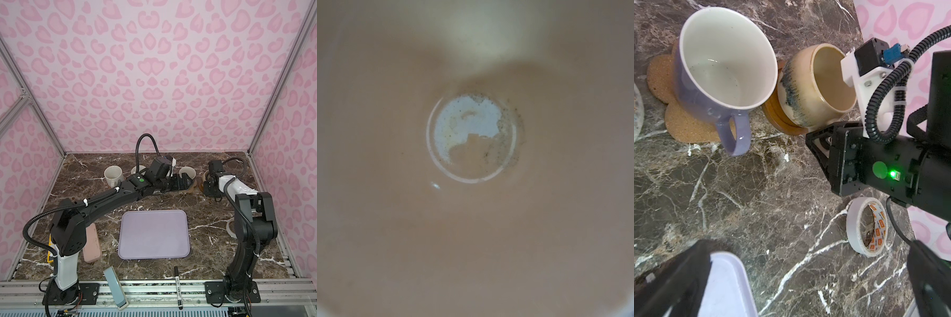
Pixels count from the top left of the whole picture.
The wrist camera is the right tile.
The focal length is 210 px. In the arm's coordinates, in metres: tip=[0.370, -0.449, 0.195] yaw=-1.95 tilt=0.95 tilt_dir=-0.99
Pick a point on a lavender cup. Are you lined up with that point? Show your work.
Lavender cup: pixel (723, 70)
Spot straight below the gripper: (701, 219)
Offset right in the image ≈ 0.004 m
Offset up in the image ≈ 0.166 m
Image right, in the arm's axes = (cos(yaw), sin(yaw)) = (cos(-1.95), sin(-1.95)) = (-0.370, -0.929)
Image up, in the arm's axes = (-sin(yaw), cos(yaw)) = (0.929, -0.370)
Move = offset right * image right + offset up * image up = 0.004 * (-0.370, -0.929) + 0.166 * (0.929, -0.370) = (0.153, -0.065) m
Target = tip + move = (0.370, -0.449) + (0.153, -0.065) = (0.523, -0.514) m
Distance to move = sqrt(0.153^2 + (-0.065)^2) = 0.166 m
Lined up (within 0.02 m)? 0.166 >= 0.02, so no
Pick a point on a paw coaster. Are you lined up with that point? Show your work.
Paw coaster: pixel (685, 128)
Spot straight below the gripper: (701, 219)
Offset right in the image ≈ -0.030 m
Offset up in the image ≈ 0.090 m
Image right, in the arm's axes = (cos(yaw), sin(yaw)) = (cos(-1.95), sin(-1.95)) = (-0.370, -0.929)
Image up, in the arm's axes = (-sin(yaw), cos(yaw)) = (0.929, -0.370)
Move = offset right * image right + offset up * image up = -0.030 * (-0.370, -0.929) + 0.090 * (0.929, -0.370) = (0.095, -0.005) m
Target = tip + move = (0.370, -0.449) + (0.095, -0.005) = (0.465, -0.454) m
Distance to move = sqrt(0.095^2 + (-0.005)^2) = 0.095 m
Lined up (within 0.02 m)? 0.095 >= 0.02, so no
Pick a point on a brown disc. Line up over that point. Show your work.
Brown disc: pixel (774, 118)
Spot straight below the gripper: (701, 219)
Offset right in the image ≈ 0.078 m
Offset up in the image ≈ 0.120 m
Image right, in the arm's axes = (cos(yaw), sin(yaw)) = (cos(-1.95), sin(-1.95)) = (-0.370, -0.929)
Image up, in the arm's axes = (-sin(yaw), cos(yaw)) = (0.929, -0.370)
Move = offset right * image right + offset up * image up = 0.078 * (-0.370, -0.929) + 0.120 * (0.929, -0.370) = (0.083, -0.117) m
Target = tip + move = (0.370, -0.449) + (0.083, -0.117) = (0.453, -0.566) m
Distance to move = sqrt(0.083^2 + (-0.117)^2) = 0.143 m
Lined up already (within 0.02 m)? 0.143 >= 0.02, so no
